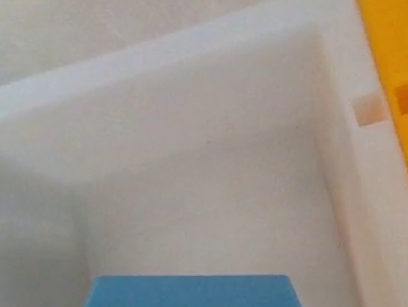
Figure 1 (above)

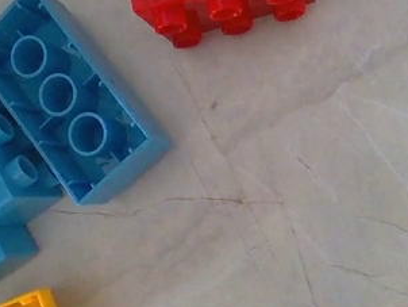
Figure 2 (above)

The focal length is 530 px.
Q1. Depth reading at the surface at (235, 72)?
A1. Somewhere near 6.8 inches.

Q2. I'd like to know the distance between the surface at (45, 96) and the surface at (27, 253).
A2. They're about 2.2 inches apart.

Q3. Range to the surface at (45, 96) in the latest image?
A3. The surface at (45, 96) in the latest image sits about 6.5 inches away.

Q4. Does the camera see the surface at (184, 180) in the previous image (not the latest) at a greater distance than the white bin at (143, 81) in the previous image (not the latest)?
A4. Yep

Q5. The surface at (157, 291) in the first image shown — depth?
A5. About 3.1 inches.

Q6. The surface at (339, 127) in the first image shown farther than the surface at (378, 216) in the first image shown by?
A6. Just about 0.8 inches.

